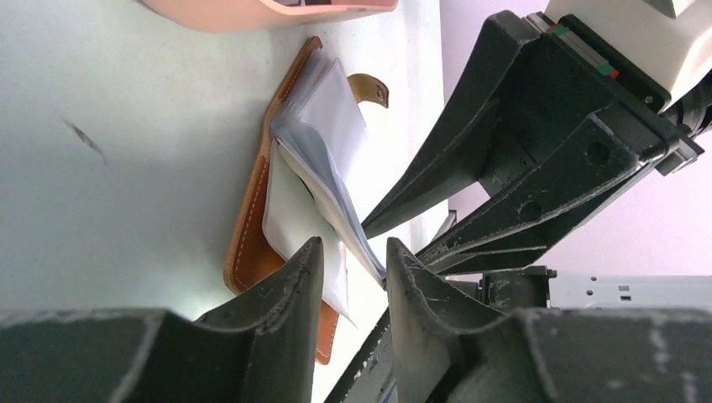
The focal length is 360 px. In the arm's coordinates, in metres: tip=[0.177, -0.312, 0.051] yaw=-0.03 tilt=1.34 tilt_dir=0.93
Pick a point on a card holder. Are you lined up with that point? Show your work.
Card holder: pixel (253, 262)
Where the gripper would land if lowered straight down: (285, 244)
Gap right in the picture ~ -0.017 m
Gap up in the picture ~ -0.007 m
Picture right, in the arm's axes = (cos(yaw), sin(yaw)) = (cos(-0.03), sin(-0.03)) = (1.000, -0.030)
Picture up, in the arm's axes = (-sin(yaw), cos(yaw)) = (0.030, 1.000)
Move = gap right * picture right + gap up * picture up = -0.017 * (1.000, -0.030) + (-0.007) * (0.030, 1.000) = (-0.017, -0.006) m
Target = tip + move = (0.177, -0.312) + (-0.017, -0.006) = (0.160, -0.318) m
Distance to move = sqrt((-0.017)**2 + (-0.006)**2) = 0.018 m
Lined up (within 0.02 m)? 0.018 < 0.02, so yes
